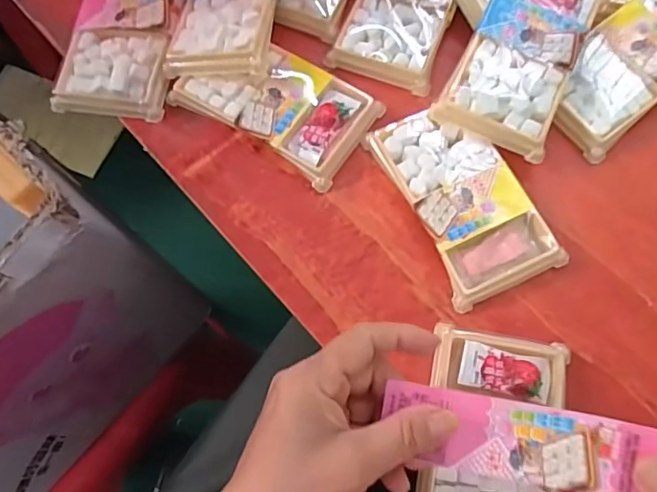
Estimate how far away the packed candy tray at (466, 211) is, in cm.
34.9
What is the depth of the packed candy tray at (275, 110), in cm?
37.3
